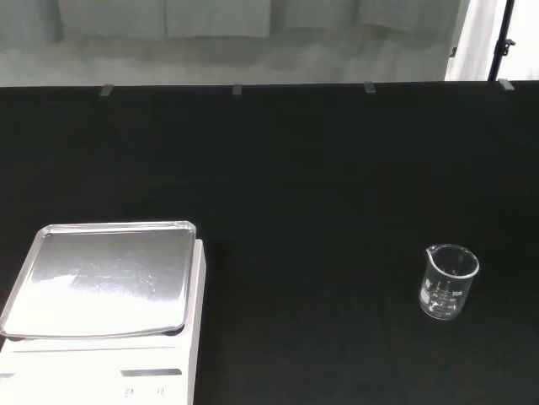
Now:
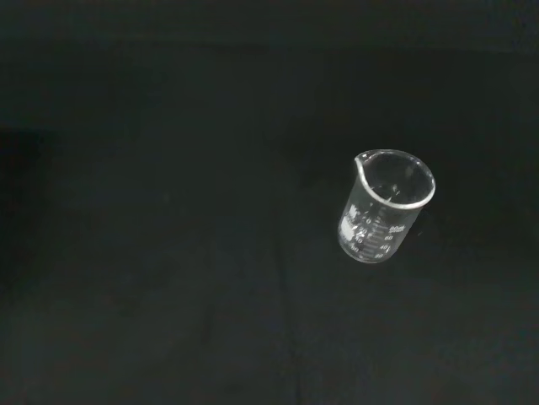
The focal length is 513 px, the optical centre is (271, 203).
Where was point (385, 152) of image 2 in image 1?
[446, 245]
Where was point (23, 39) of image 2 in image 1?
[206, 185]
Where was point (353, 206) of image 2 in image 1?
[427, 279]
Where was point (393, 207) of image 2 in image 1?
[453, 277]
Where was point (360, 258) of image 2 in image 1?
[436, 316]
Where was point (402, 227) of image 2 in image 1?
[461, 292]
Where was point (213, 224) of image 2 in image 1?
[336, 294]
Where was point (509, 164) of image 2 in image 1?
out of view
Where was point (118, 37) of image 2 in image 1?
[263, 181]
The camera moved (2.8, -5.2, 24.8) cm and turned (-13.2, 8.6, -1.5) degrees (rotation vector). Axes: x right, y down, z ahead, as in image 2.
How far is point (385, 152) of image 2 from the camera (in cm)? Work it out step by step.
In image 1: (446, 245)
Lens distortion: small
Without the rotation = (446, 245) rotated by (13.2, -8.6, 1.5) degrees = (365, 130)
Parallax in y = 130 − 152 = -22 px
Pixels from centre = 130 − 203 = -73 px
Depth = (focal length × move down − pixels from centre × move ahead) ÷ parallax = (513 × (-5.2) − (-73) × 24.8) ÷ (-22) = (-2667.6 − (-1810.4)) ÷ (-22) = -857.2 ÷ (-22) = 39.0 cm
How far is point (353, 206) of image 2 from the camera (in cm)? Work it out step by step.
In image 1: (427, 279)
Lens distortion: small
Without the rotation = (427, 279) rotated by (13.2, -8.6, 1.5) degrees = (344, 162)
Parallax in y = 162 − 206 = -44 px
Pixels from centre = 162 − 203 = -41 px
Depth = (focal length × move down − pixels from centre × move ahead) ÷ parallax = (513 × (-5.2) − (-41) × 24.8) ÷ (-44) = (-2667.6 − (-1016.8)) ÷ (-44) = -1650.8 ÷ (-44) = 37.5 cm
